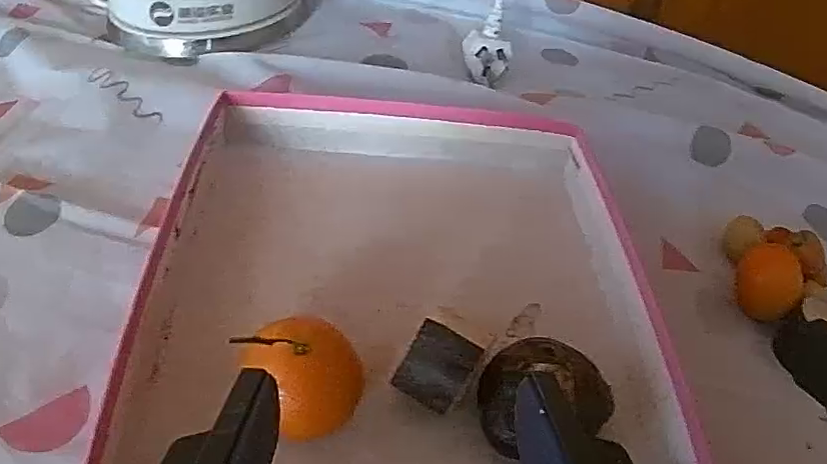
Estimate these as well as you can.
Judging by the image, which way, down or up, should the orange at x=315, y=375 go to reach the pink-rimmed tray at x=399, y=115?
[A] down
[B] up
B
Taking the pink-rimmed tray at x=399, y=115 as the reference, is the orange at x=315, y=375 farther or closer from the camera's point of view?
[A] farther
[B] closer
B
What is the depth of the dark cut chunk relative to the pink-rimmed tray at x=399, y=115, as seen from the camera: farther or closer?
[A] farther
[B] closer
B
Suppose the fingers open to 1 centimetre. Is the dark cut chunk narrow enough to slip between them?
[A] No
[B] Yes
A
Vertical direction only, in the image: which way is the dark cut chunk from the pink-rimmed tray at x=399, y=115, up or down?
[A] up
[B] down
B
